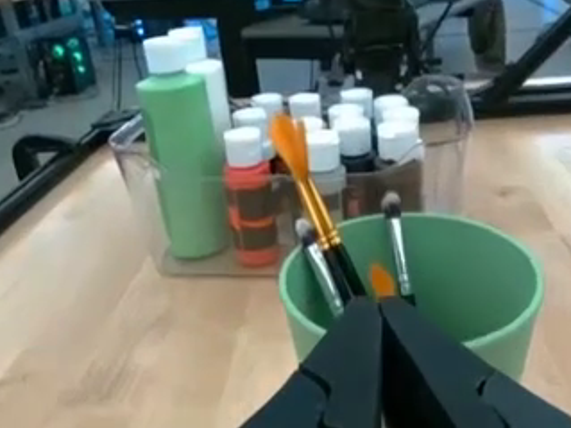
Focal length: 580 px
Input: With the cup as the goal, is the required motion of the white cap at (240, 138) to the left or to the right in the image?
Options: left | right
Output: right
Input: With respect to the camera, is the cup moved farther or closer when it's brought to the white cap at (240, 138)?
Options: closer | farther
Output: farther
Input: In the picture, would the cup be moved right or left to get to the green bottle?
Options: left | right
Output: left
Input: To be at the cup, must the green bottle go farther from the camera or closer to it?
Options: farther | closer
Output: closer
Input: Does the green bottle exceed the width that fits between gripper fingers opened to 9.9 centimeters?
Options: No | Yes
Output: No
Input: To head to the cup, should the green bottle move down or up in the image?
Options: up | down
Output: down
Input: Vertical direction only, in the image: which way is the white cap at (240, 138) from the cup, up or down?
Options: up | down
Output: up
